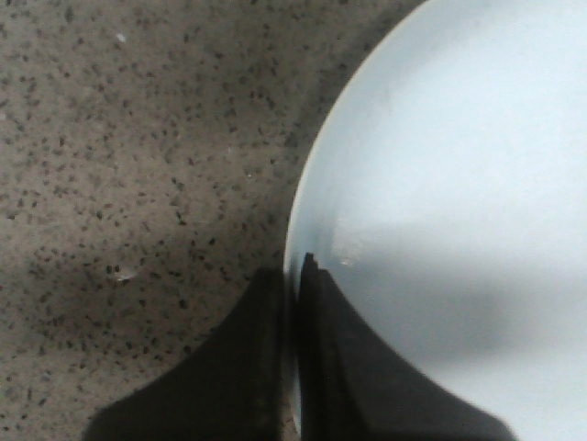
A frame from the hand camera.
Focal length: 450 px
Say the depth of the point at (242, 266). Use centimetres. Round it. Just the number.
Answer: 13
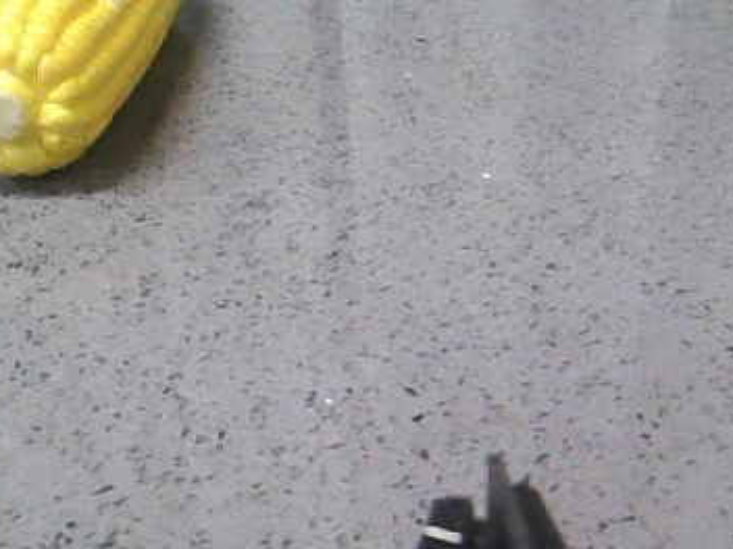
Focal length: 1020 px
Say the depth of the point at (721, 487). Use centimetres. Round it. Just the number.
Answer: 19
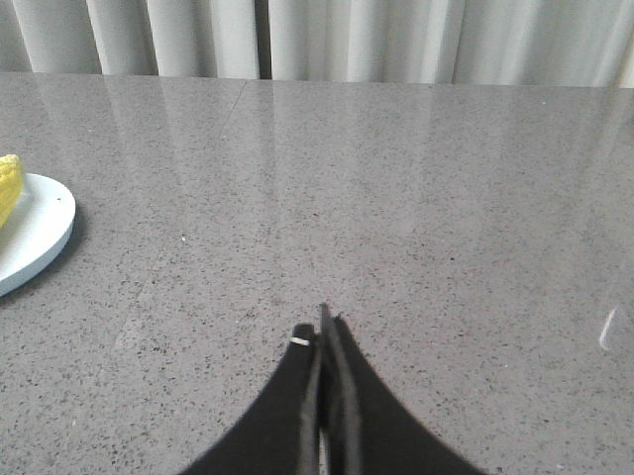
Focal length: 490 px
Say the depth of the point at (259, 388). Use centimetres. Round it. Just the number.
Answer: 29
